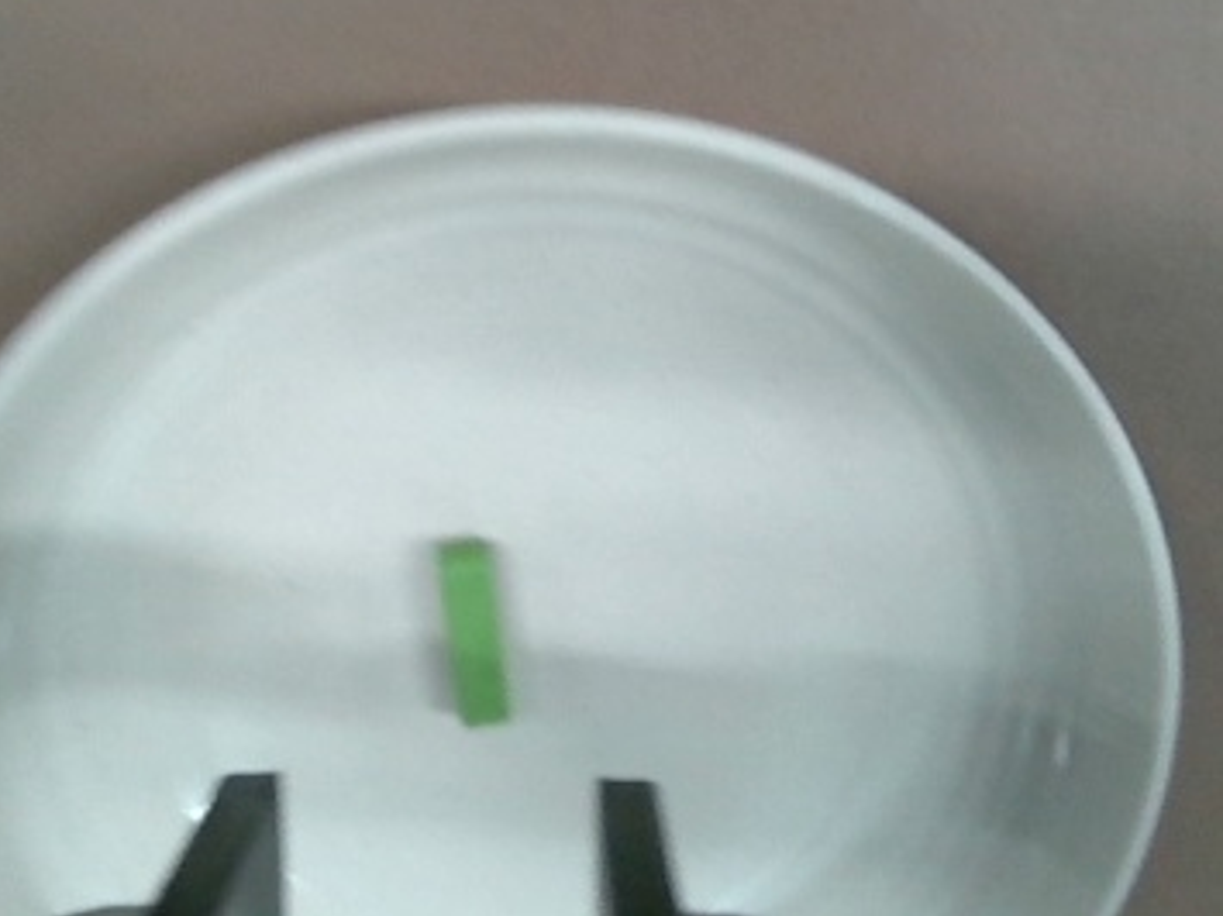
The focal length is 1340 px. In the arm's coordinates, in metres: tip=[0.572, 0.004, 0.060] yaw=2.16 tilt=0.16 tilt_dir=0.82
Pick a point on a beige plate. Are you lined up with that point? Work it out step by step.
Beige plate: pixel (800, 408)
Going straight down, the gripper lands at: (450, 641)
Gap right in the picture ≈ 0.056 m
Gap up in the picture ≈ 0.039 m
Picture right, in the arm's axes = (cos(yaw), sin(yaw)) = (cos(2.16), sin(2.16)) = (-0.556, 0.831)
Picture up, in the arm's axes = (-sin(yaw), cos(yaw)) = (-0.831, -0.556)
Move = gap right × picture right + gap up × picture up = 0.056 × (-0.556, 0.831) + 0.039 × (-0.831, -0.556) = (-0.064, 0.025) m
Target = tip + move = (0.572, 0.004) + (-0.064, 0.025) = (0.508, 0.029) m
Distance to move = √((-0.064)² + 0.025²) = 0.069 m
Lined up (within 0.02 m)? 0.069 ≥ 0.02, so no
